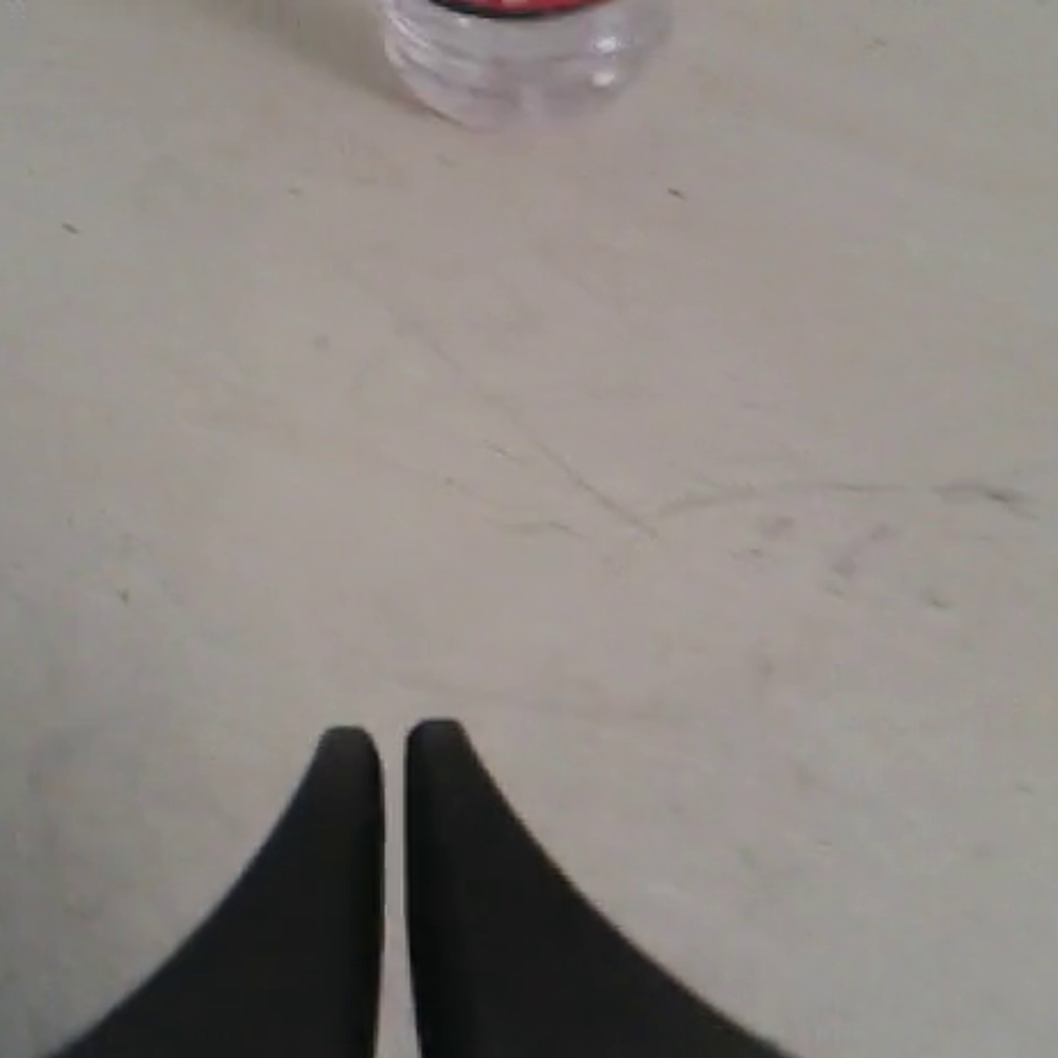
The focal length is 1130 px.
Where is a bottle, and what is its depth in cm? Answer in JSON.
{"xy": [491, 62], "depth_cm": 23.9}
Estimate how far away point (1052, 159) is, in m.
0.226
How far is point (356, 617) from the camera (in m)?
0.208
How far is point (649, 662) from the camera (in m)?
0.197
